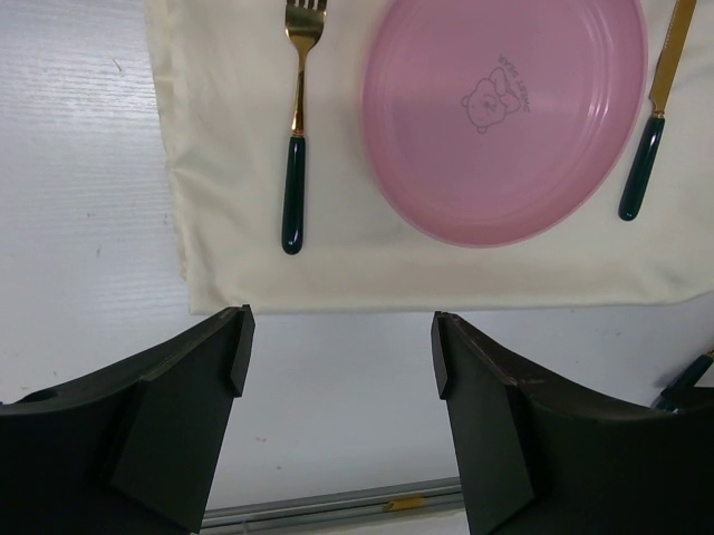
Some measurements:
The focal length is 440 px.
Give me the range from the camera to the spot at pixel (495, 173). 32.4 cm
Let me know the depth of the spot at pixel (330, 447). 41.4 cm
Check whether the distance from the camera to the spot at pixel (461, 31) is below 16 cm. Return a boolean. false
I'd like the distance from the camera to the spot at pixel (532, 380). 8.6 cm
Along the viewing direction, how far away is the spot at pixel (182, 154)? 28.1 cm
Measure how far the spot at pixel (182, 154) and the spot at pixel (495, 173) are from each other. 22.0 cm
